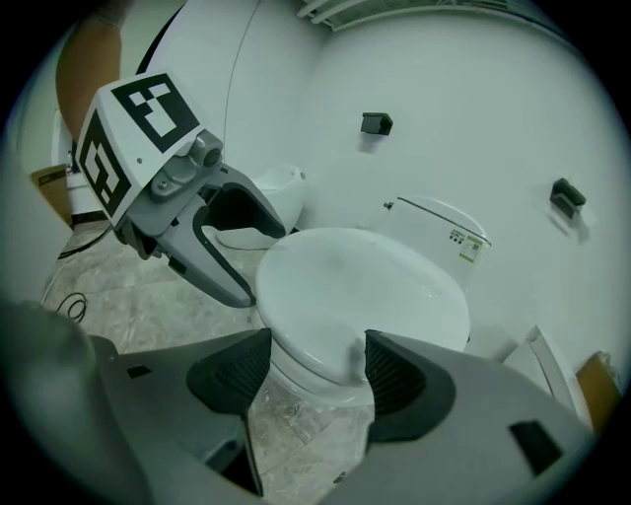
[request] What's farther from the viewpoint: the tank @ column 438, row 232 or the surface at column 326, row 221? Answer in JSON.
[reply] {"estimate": "surface at column 326, row 221"}
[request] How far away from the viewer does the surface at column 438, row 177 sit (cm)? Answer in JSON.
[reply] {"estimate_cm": 60.2}
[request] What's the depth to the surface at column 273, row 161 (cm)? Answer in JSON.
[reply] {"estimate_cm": 145.8}
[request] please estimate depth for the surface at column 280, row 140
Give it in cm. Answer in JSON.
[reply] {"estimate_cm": 137.1}
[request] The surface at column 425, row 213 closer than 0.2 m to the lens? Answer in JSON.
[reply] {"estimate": false}
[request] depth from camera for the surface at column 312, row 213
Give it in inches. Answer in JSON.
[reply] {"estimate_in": 50.7}
